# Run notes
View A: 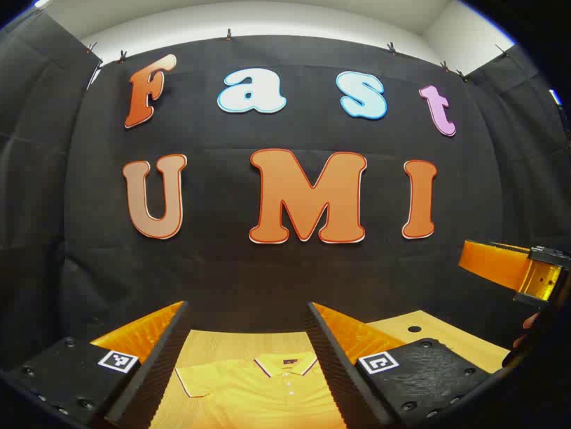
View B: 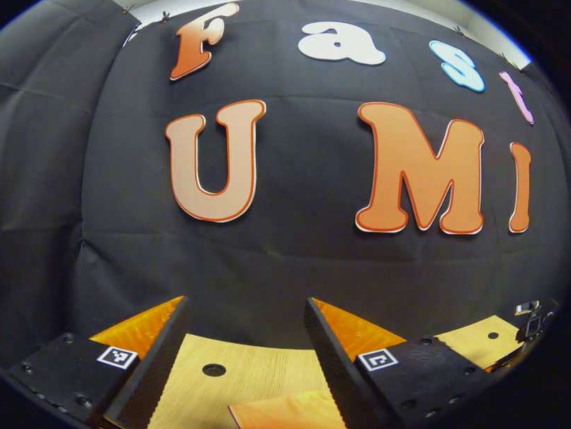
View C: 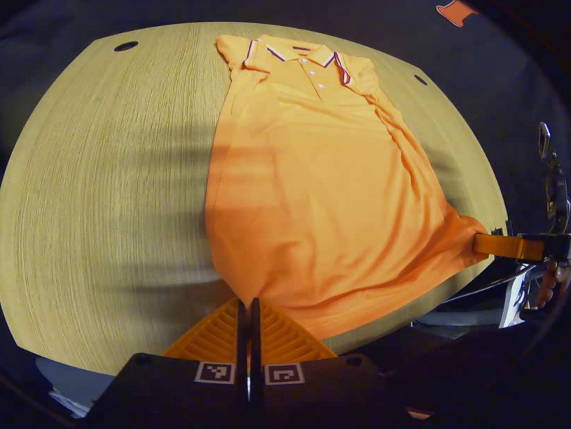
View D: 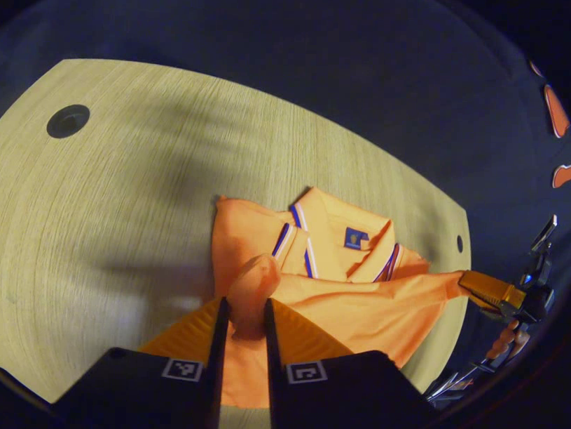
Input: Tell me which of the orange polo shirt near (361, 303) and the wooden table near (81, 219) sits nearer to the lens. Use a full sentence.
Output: Of the two, the orange polo shirt near (361, 303) and the wooden table near (81, 219), the one nearest the camera is the wooden table.
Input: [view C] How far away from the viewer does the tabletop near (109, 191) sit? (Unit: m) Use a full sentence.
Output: Relative to the camera, the tabletop near (109, 191) sits at a depth of 0.183 metres.
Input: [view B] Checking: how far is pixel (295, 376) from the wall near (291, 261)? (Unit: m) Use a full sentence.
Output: The straight-line distance between pixel (295, 376) and the wall near (291, 261) is 0.332 metres.
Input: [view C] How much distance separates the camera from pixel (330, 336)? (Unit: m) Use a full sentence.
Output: The estimated depth of pixel (330, 336) from the camera is 0.196 metres.
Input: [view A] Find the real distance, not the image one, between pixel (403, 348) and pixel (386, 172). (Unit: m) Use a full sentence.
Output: Going straight from pixel (403, 348) to pixel (386, 172) covers 0.747 metres.
